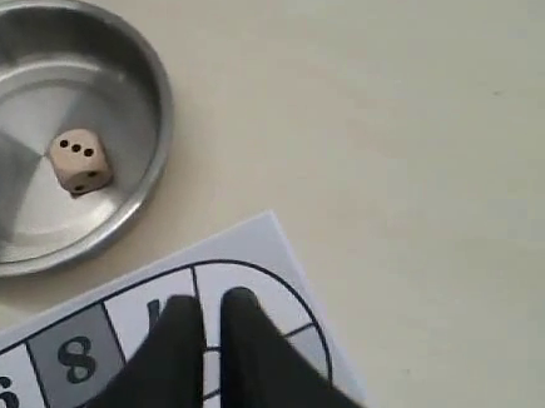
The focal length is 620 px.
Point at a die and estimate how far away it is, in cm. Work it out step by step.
Location: (77, 153)
Endpoints: (67, 131), (90, 190)
Apparent span = √((90 − 67)² + (190 − 131)²) = 63 px
Physical span ≈ 3.7 cm
Distance = focal length × physical span ÷ apparent span = 620 × 3.7 ÷ 63 = 36.4 cm
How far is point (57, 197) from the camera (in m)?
0.377
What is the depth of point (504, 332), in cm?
31.7
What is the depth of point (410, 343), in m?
0.321
